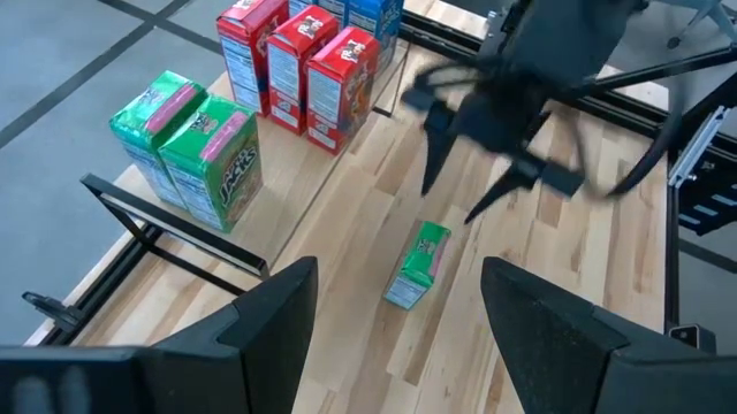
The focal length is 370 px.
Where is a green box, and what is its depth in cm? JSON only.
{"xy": [412, 282], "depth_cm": 42.5}
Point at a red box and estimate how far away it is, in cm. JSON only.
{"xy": [308, 30], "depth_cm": 36.4}
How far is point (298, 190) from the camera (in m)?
0.421
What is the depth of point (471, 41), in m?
0.799
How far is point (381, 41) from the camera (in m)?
0.466
